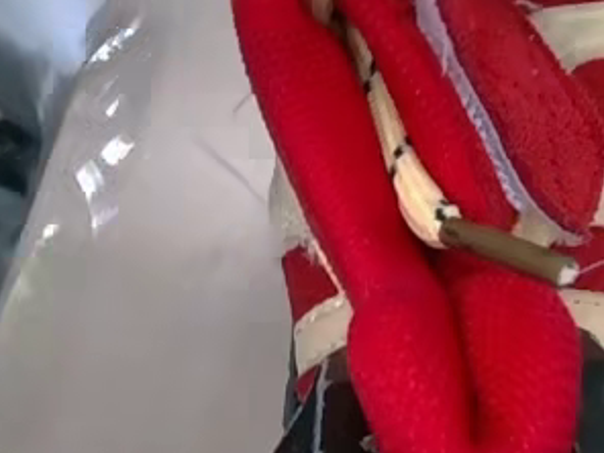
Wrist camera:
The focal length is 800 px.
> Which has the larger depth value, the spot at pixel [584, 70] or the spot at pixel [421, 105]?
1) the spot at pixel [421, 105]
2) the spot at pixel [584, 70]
2
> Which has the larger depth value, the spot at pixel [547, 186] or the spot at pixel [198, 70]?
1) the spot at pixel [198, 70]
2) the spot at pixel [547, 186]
1
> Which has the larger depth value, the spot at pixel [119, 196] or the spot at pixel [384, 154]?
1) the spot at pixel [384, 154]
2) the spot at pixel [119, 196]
2
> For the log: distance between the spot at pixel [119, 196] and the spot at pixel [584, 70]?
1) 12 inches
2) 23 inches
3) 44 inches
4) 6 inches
4
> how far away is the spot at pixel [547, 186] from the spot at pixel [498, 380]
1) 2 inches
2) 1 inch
2
